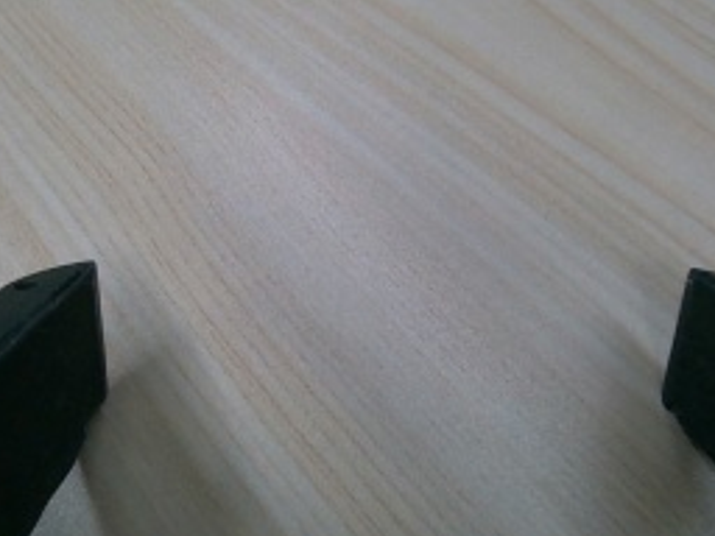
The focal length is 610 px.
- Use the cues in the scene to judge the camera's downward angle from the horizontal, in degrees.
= 64
